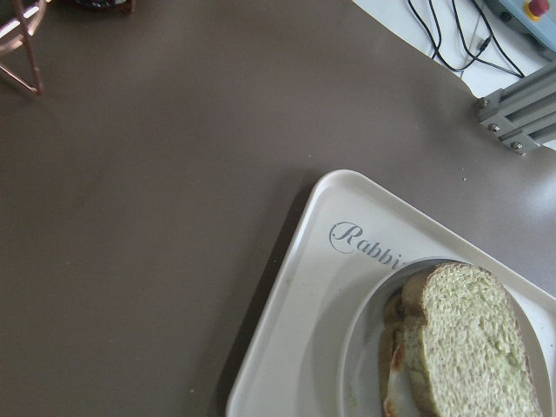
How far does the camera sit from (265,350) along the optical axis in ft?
0.89

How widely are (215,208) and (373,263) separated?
13.3cm

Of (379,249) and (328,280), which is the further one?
(379,249)

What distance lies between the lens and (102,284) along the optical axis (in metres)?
0.24

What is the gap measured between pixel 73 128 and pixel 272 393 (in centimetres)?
21.6

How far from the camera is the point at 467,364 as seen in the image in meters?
0.27

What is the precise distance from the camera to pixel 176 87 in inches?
11.54

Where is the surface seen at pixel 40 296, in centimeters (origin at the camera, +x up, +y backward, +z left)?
(-4.9, -23.1, 13.7)

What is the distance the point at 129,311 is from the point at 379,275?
7.34 inches

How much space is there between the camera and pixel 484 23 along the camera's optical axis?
0.63 metres

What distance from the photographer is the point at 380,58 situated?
1.237 feet

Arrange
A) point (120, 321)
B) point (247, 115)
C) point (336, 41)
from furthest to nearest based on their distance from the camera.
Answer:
point (336, 41)
point (247, 115)
point (120, 321)

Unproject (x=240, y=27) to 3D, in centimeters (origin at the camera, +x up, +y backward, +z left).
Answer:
(14.8, -32.5, 3.1)

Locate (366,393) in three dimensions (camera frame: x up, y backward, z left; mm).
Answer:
(-132, -293, -64)

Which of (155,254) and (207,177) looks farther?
(207,177)

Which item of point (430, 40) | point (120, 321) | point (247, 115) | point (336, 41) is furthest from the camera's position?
point (430, 40)

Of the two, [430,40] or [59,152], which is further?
[430,40]

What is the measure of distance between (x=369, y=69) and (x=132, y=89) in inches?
8.26

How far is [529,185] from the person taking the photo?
0.42m

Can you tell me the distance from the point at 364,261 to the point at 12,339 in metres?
0.24

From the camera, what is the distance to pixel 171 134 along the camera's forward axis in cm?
28.3

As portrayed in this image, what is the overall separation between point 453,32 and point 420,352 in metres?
0.52

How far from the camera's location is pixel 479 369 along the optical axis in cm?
27.2
